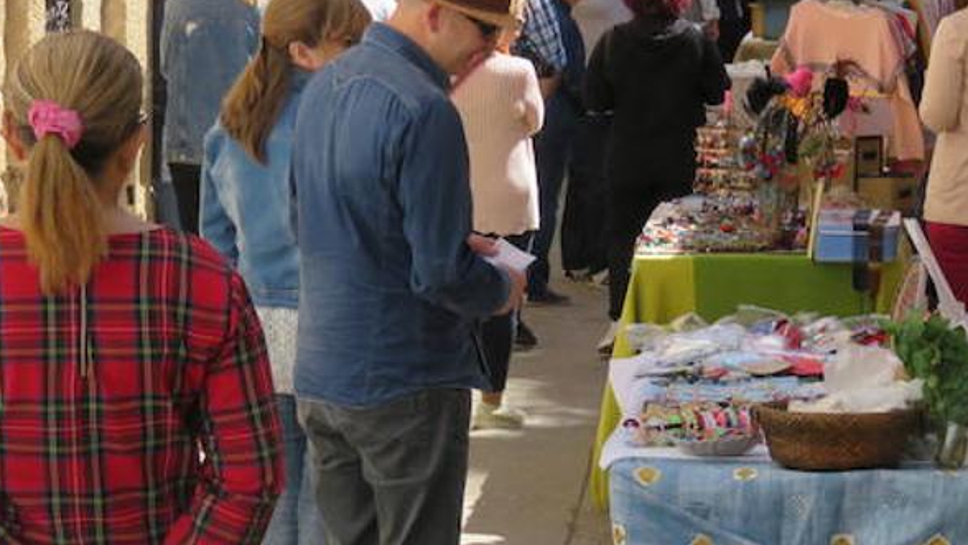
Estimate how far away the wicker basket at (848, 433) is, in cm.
541.4
